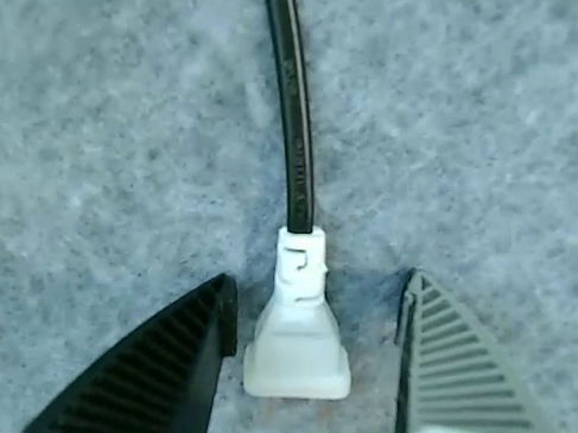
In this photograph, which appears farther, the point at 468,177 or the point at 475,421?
the point at 468,177

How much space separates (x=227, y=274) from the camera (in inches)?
4.71

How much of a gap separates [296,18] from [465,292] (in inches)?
2.75

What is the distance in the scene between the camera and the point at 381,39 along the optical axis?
0.325ft

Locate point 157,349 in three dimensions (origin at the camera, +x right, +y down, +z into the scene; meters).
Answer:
(-0.025, 0.025, 0.100)

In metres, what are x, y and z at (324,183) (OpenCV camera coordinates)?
(0.007, -0.007, 0.111)

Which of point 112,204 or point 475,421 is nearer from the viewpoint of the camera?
point 475,421

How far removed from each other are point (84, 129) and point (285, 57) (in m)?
0.04

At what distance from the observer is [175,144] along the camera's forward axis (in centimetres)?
10.7

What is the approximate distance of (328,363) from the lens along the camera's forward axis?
0.11 metres

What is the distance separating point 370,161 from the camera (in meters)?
0.11

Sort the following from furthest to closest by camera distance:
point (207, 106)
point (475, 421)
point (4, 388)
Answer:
point (4, 388)
point (207, 106)
point (475, 421)

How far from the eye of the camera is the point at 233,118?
0.344 feet

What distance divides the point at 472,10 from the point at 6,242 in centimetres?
10.6

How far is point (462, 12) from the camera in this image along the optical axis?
9.7cm

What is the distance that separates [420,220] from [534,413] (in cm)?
4.3

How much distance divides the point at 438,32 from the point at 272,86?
0.03m

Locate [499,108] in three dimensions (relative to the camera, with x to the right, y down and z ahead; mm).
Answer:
(40, -21, 105)

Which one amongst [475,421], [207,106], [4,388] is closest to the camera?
[475,421]

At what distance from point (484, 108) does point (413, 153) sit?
15 mm

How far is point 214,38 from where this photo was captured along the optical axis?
0.323 feet

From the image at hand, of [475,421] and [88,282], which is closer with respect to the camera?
[475,421]

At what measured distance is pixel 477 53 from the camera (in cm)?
10.0
